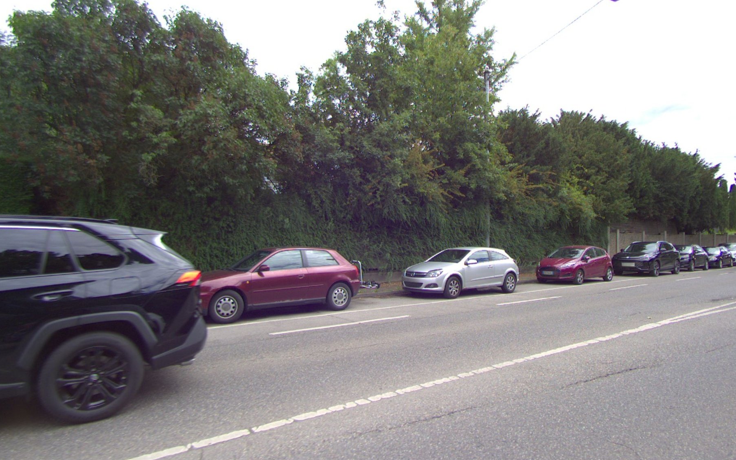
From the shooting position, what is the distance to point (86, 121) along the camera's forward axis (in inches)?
325

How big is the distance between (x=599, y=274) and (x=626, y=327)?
12108 mm

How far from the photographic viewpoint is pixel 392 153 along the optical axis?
13.8 metres

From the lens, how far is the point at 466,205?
1616 cm

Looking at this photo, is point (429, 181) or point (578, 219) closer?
point (429, 181)

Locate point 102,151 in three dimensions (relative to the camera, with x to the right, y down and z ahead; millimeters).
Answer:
(-6088, -1726, 9318)

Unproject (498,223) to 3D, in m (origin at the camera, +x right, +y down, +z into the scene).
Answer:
(5.88, -0.28, 17.91)

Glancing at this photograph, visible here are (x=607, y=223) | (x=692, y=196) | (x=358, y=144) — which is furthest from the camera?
(x=692, y=196)

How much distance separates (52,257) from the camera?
368 centimetres

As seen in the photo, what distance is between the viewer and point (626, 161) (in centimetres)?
2489

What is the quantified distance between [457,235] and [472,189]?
210 cm

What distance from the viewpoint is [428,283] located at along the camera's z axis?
11.0 meters

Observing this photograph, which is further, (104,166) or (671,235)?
(671,235)

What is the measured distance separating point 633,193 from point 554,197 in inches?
417

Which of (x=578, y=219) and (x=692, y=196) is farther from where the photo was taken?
(x=692, y=196)

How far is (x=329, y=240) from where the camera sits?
12.9 m

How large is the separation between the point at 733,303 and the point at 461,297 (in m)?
6.16

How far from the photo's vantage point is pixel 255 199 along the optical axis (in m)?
11.9

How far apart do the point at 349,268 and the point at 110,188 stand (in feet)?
19.6

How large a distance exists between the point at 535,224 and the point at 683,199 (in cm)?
2019

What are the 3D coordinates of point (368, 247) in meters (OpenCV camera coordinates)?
(0.02, 0.59, 13.91)

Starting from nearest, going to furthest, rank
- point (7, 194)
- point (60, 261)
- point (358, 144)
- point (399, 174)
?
point (60, 261)
point (7, 194)
point (358, 144)
point (399, 174)

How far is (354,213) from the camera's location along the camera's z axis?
1343 cm
